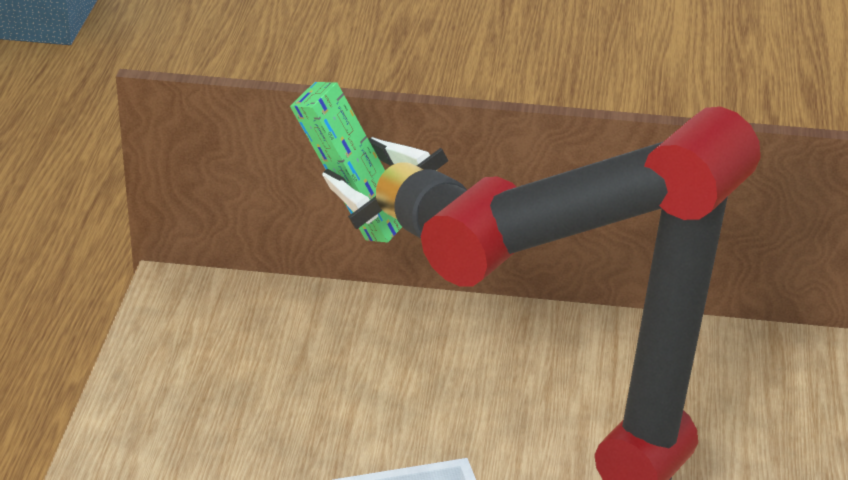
depth to the spot at x=684, y=477 ... 219 centimetres
range to the spot at x=709, y=350 ... 239 centimetres
the spot at x=684, y=477 to the box @ x=344, y=148 dist ... 57 centimetres
real distance the spot at x=755, y=479 to the spot at x=656, y=157 ... 61 centimetres
measured depth of the box @ x=344, y=148 ... 202 centimetres
the spot at x=618, y=144 camera range ... 231 centimetres
straight-line distance the spot at x=709, y=350 to the spot at x=618, y=144 ... 30 centimetres
